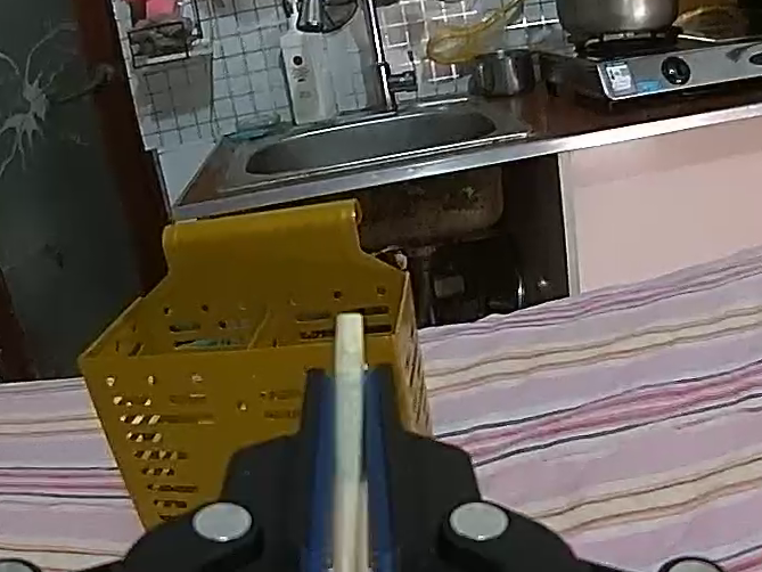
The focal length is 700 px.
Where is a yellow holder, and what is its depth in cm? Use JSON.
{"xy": [199, 372], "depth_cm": 30.0}
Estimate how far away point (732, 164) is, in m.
1.151
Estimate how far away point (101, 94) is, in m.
1.616
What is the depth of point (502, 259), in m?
1.466
